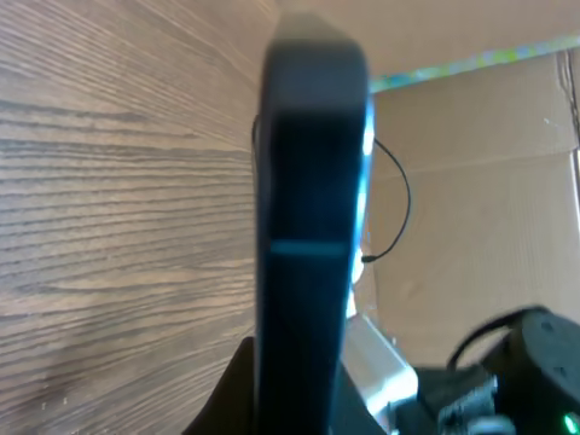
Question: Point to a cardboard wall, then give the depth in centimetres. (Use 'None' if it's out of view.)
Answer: (488, 181), 89.4 cm

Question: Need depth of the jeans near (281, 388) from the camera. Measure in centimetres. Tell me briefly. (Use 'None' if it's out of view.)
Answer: None

